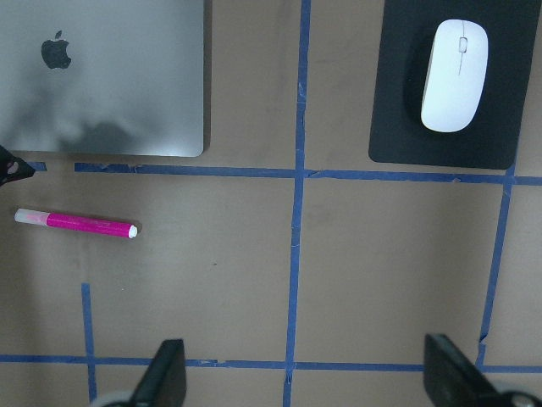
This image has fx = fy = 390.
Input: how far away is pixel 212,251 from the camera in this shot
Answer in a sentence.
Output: It's about 0.456 meters away.
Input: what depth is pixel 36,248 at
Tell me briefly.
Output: Somewhere near 0.452 meters.
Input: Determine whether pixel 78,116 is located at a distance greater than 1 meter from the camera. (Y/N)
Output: N.
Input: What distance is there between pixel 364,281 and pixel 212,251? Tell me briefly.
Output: Roughly 0.184 meters.
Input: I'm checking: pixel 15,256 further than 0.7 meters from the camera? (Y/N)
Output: N.
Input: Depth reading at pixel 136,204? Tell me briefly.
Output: 0.443 meters or so.
